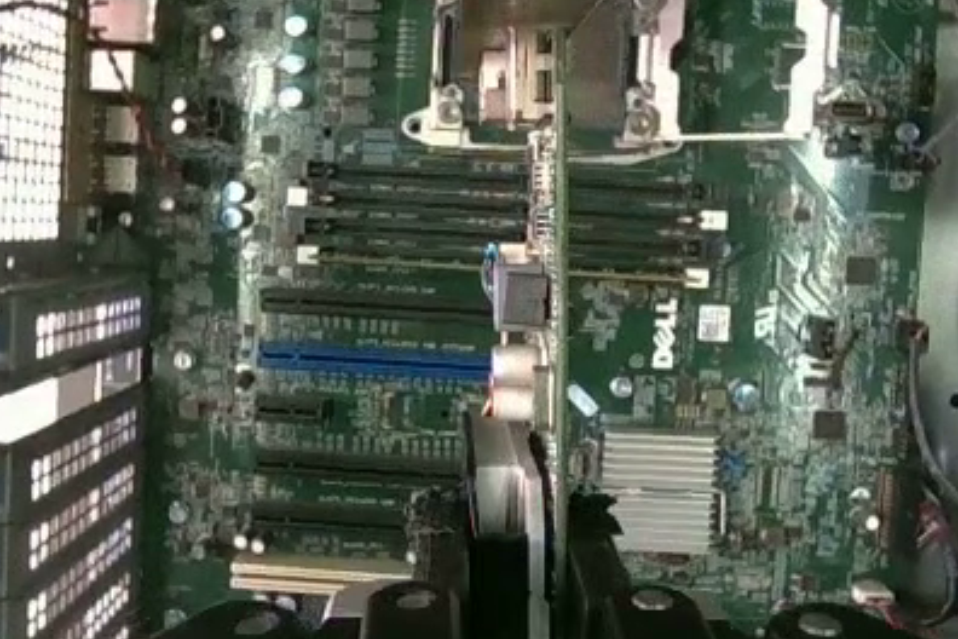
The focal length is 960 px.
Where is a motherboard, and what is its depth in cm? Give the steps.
Pixel: (656, 182)
Endpoints: (113, 210), (921, 226)
Span in pixels = sqrt((921 - 113)**2 + (226 - 210)**2) = 808 px
True span ~ 29.9 cm
Depth = focal length * true span / span in pixels = 960 * 29.9 / 808 = 35.5 cm
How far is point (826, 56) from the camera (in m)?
0.296
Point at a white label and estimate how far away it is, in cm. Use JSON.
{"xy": [714, 315], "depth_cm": 35.4}
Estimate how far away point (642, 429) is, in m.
0.353
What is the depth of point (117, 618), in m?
0.339
